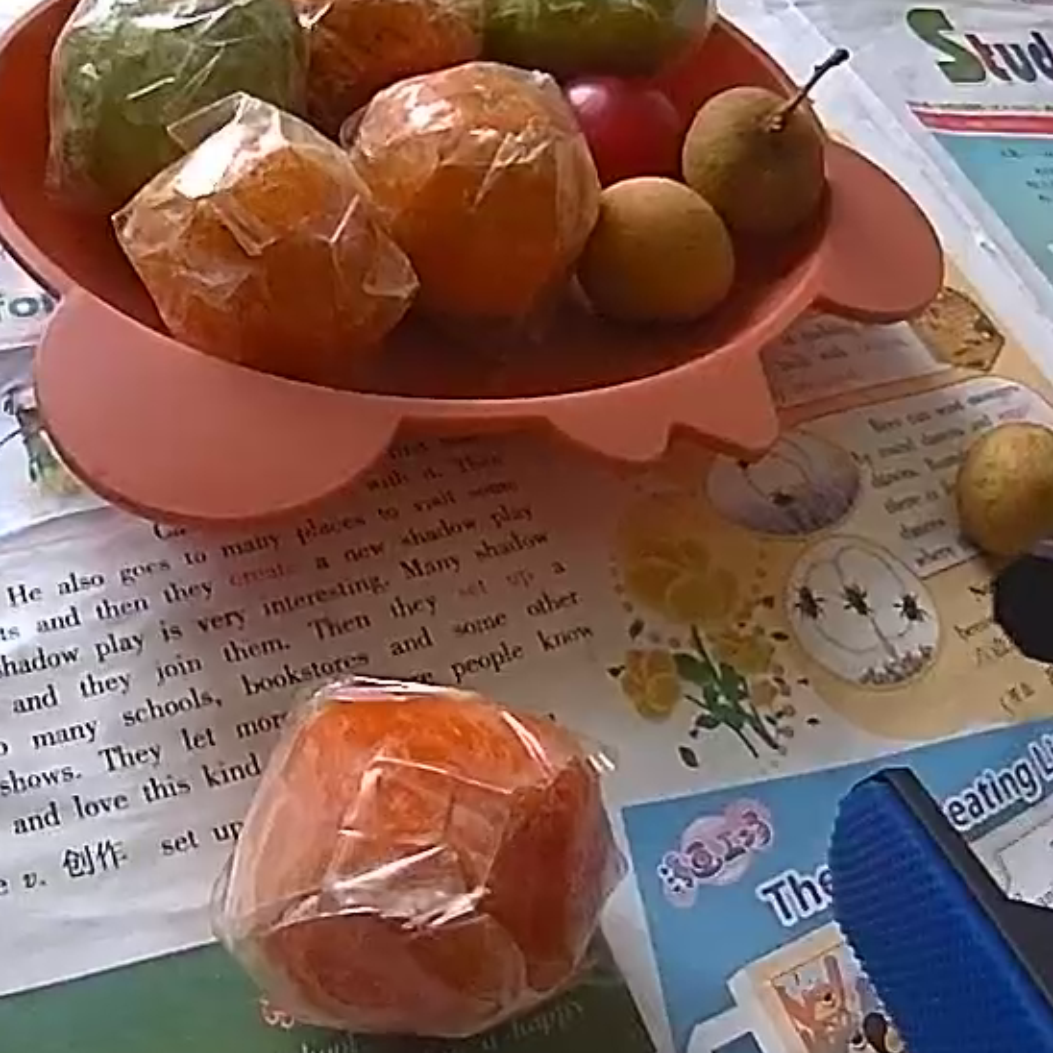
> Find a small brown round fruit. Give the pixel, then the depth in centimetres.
<1021, 487>, 17.3 cm
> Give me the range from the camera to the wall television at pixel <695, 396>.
I'd need a view that shows the wall television, and this one doesn't.
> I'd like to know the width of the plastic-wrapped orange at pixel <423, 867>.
3.8 cm
